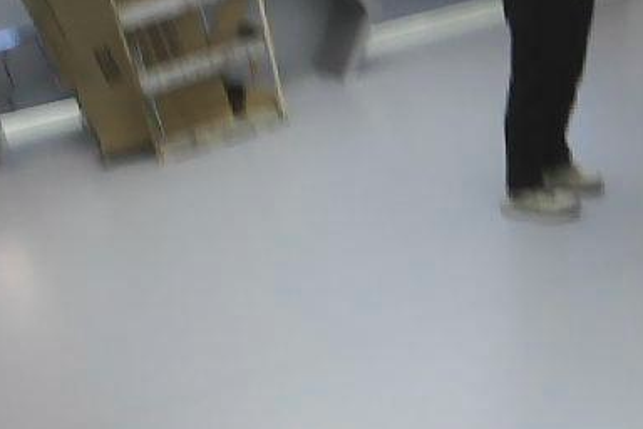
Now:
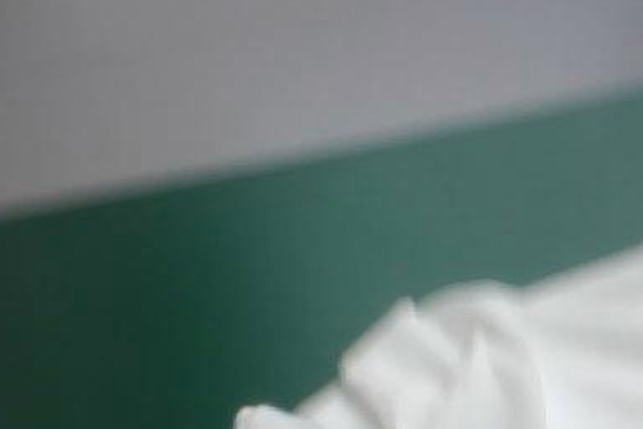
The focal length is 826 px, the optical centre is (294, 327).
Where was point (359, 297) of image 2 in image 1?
out of view
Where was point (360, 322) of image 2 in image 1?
out of view
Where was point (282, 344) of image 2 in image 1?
out of view
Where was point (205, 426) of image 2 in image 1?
out of view
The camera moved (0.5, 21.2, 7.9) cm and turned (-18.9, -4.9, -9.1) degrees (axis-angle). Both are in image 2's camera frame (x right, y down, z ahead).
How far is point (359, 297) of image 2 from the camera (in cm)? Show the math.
Same point in image 1: out of view, so can't triangulate
Estimated depth ≈ 48.9 cm
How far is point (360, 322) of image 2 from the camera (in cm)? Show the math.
Same point in image 1: out of view, so can't triangulate
Estimated depth ≈ 47.6 cm
